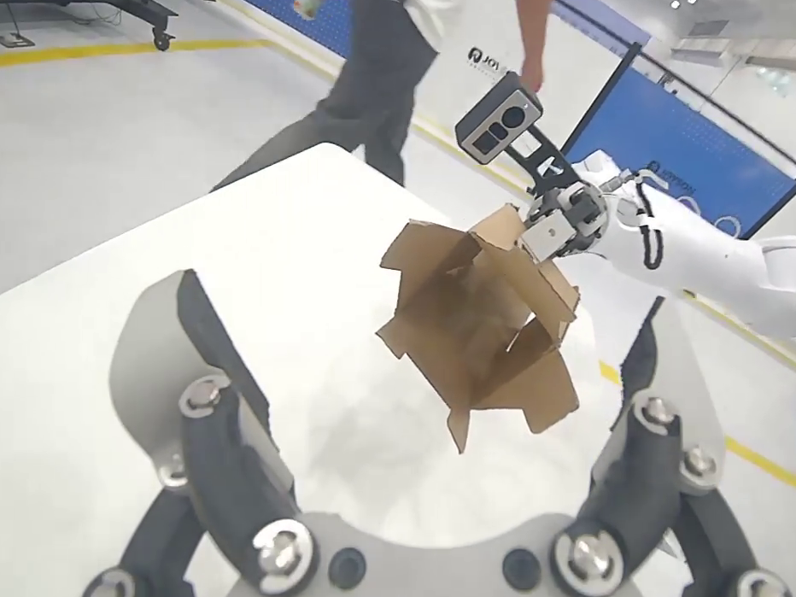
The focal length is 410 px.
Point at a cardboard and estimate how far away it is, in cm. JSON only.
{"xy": [482, 319], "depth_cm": 32.2}
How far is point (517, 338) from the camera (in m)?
0.315
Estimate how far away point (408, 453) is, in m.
0.372
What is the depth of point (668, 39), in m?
5.828
